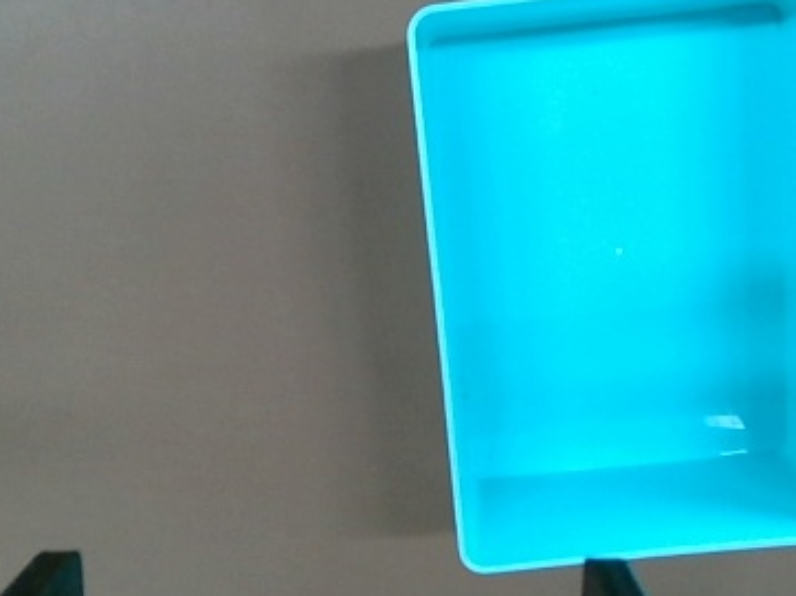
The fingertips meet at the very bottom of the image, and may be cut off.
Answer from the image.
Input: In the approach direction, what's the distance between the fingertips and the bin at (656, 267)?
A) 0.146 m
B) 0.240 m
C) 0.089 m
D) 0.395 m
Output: D
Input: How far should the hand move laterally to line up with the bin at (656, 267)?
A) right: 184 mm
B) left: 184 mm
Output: A
